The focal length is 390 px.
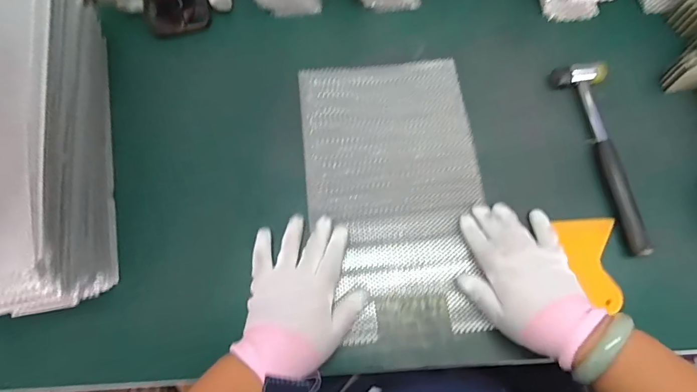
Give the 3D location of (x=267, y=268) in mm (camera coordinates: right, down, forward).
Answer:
(-85, 76, 403)

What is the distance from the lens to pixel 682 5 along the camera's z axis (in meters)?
0.498

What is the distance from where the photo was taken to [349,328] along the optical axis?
1.262ft

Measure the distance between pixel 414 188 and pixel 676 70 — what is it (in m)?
0.347

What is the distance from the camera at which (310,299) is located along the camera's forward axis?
0.385m

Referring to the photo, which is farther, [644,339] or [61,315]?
[61,315]

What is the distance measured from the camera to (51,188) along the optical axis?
355 mm

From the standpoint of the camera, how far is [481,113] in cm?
56.0

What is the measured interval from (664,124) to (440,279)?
14.36 inches

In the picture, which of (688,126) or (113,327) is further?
(113,327)

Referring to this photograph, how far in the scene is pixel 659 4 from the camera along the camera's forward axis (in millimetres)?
515

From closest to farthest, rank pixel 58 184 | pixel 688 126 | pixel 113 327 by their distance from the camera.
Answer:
pixel 58 184 → pixel 688 126 → pixel 113 327

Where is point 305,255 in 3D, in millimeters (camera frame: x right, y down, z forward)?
(-46, 64, 412)

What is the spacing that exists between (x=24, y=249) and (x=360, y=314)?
0.304m

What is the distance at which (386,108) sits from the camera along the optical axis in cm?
47.9

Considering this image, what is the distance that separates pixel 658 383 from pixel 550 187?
277 millimetres

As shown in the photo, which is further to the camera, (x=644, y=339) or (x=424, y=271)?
(x=424, y=271)

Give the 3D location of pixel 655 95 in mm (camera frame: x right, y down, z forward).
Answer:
(391, -127, 493)

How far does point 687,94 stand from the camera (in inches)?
18.87

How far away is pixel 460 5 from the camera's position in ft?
1.784

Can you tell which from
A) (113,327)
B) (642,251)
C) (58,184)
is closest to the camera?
(58,184)

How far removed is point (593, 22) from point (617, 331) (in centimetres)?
41.3

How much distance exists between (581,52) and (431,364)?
17.34 inches
